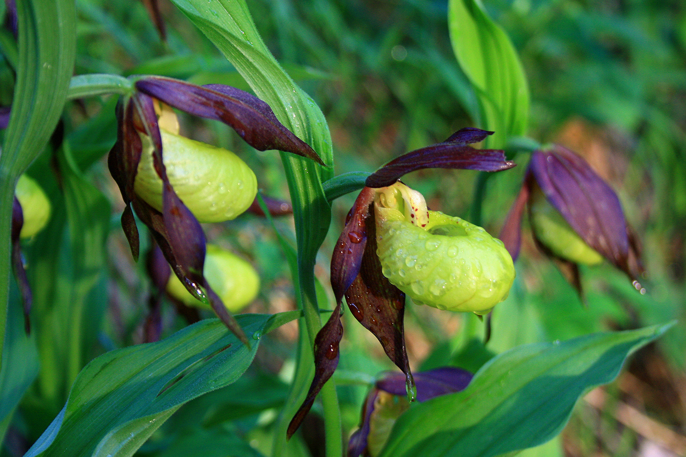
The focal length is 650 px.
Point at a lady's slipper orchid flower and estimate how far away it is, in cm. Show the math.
Location: (419, 248)
Edges: (290, 435), (490, 134)
Span in pixels = sqrt((490 - 290)^2 + (435 - 134)^2) = 361 px
Real span: about 7.6 cm
Depth = focal length * real span / span in pixels = 650 * 7.6 / 361 = 13.7 cm
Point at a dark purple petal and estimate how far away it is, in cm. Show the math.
Location: (379, 305)
Edges: (370, 209), (408, 389)
Span in pixels = sqrt((408 - 370)^2 + (389 - 209)^2) = 184 px
Real span: about 4.1 cm
Depth = focal length * real span / span in pixels = 650 * 4.1 / 184 = 14.5 cm
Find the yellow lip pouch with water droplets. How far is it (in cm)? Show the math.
Location: (439, 255)
Edges: (374, 210), (505, 298)
Span in pixels = sqrt((505 - 374)^2 + (298 - 210)^2) = 158 px
Real span: about 3.2 cm
Depth = focal length * real span / span in pixels = 650 * 3.2 / 158 = 13.2 cm
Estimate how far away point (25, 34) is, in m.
0.115
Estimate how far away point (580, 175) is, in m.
0.198
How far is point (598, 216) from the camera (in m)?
0.195
